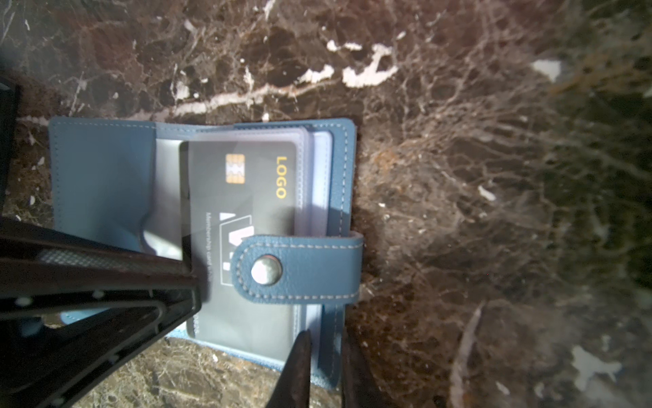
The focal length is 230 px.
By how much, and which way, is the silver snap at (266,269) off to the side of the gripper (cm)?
left by 1.8

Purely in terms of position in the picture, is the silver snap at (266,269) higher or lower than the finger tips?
Higher

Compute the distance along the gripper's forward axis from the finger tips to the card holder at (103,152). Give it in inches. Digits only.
2.5

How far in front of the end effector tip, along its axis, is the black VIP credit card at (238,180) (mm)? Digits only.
30

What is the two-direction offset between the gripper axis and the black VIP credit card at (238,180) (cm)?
left by 3.4 / up by 5.5

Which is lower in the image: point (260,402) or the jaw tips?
Point (260,402)

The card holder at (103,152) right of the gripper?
No

